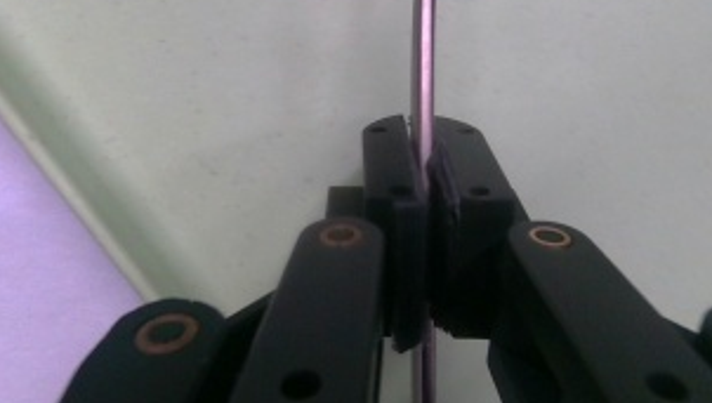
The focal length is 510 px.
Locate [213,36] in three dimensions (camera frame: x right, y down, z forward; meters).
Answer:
(-0.030, -0.035, 0.111)

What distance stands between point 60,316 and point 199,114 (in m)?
0.052

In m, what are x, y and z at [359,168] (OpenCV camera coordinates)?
(0.001, -0.007, 0.114)

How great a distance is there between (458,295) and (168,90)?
0.073 metres

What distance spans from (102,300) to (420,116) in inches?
3.04

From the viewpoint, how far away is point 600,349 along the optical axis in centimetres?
5.6

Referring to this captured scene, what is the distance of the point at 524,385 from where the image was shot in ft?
0.239

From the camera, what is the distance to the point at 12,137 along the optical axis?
110 mm

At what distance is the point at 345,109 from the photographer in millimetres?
113

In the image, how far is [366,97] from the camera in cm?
11.4

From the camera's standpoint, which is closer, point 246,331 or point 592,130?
point 246,331

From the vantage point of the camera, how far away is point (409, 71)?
0.115 m

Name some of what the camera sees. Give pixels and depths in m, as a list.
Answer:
- curved handle (423,34): 0.093 m

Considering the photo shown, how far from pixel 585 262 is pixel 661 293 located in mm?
66

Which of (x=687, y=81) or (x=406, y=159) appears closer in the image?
(x=406, y=159)

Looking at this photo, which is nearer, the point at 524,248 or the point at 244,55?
the point at 524,248

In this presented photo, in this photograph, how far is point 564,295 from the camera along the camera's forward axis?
0.213 feet

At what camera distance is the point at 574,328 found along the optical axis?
0.194ft
